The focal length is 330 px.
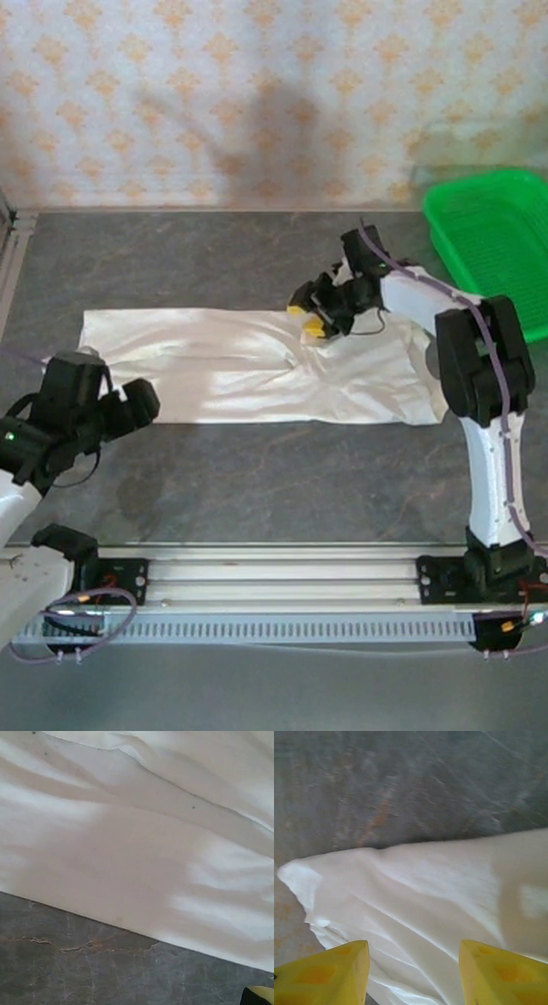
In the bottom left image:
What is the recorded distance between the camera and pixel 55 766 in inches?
9.68

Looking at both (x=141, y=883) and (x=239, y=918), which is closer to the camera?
(x=141, y=883)

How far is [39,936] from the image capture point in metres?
0.221

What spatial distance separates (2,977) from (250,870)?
0.231 metres

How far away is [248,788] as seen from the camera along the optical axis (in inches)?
12.97

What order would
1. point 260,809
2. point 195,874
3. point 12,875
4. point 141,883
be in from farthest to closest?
point 260,809 > point 195,874 > point 141,883 > point 12,875

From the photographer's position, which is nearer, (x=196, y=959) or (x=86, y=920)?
(x=86, y=920)

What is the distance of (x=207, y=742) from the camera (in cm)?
31.7

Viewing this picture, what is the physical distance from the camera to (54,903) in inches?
8.95

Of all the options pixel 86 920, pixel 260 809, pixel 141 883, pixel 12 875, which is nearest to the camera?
pixel 12 875

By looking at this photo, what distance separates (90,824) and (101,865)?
3.3 cm

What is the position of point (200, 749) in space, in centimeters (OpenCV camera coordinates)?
(5.7, -10.8, 31.2)

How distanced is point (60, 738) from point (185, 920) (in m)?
0.176

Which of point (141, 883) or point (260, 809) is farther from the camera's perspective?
point (260, 809)

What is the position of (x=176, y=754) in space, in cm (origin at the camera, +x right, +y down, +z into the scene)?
(3.4, -10.0, 29.9)

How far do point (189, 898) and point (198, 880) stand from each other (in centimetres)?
1.8

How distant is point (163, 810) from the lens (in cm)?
28.3

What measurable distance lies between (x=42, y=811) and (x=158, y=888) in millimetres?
110

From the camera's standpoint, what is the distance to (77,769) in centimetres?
25.4

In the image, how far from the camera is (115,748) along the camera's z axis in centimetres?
27.2

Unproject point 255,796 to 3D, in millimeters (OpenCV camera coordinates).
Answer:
(111, -68, 331)

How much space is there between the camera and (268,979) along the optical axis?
1.011 feet

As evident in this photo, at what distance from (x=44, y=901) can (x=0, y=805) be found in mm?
75
